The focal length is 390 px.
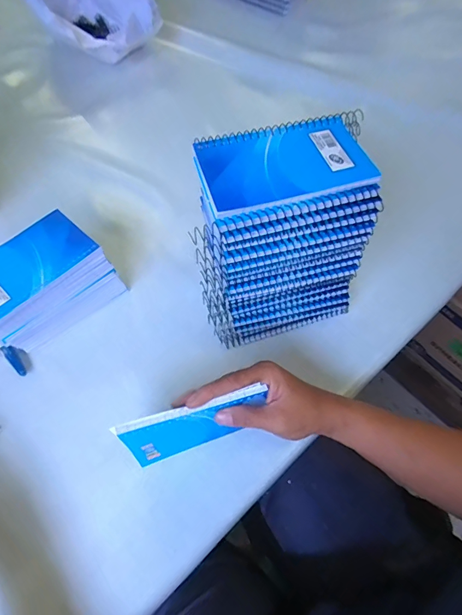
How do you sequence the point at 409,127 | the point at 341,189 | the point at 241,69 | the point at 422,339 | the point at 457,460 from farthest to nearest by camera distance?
the point at 422,339 → the point at 241,69 → the point at 409,127 → the point at 457,460 → the point at 341,189

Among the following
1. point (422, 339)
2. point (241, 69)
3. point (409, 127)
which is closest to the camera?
point (409, 127)

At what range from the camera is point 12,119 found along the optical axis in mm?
653

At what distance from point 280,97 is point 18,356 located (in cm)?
59.3

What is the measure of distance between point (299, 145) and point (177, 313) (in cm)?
22.8

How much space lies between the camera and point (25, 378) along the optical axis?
1.386ft

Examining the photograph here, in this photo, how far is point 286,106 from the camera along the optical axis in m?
0.680

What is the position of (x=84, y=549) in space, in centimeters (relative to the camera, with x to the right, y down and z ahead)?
(-13.0, 21.5, 34.6)

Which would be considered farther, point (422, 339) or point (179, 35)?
point (422, 339)

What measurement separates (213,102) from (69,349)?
0.511m

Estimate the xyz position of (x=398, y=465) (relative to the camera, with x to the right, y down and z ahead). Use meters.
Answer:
(0.151, 0.142, 0.350)

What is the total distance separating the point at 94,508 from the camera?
0.361 metres

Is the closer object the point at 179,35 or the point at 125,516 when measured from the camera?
the point at 125,516

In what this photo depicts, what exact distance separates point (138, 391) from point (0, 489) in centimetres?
15.3

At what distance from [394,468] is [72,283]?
14.27 inches

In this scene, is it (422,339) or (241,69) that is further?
(422,339)

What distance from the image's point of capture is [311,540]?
476 millimetres

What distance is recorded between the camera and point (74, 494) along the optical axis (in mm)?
368

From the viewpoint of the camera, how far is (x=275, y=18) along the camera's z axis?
836 mm

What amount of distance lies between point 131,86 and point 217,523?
719mm

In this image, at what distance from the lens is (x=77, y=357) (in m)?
0.439

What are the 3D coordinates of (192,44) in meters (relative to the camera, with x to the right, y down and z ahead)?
(-0.074, -0.502, 0.743)

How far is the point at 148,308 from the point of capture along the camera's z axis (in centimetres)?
46.3
